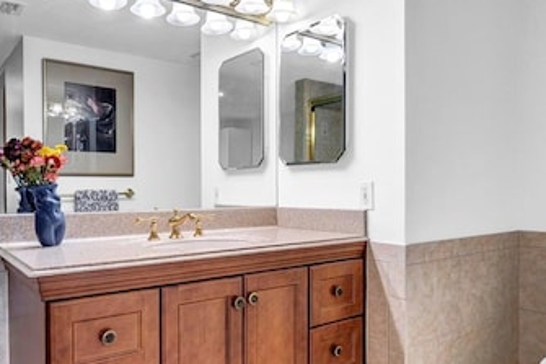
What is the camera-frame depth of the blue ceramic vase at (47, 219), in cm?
159.3
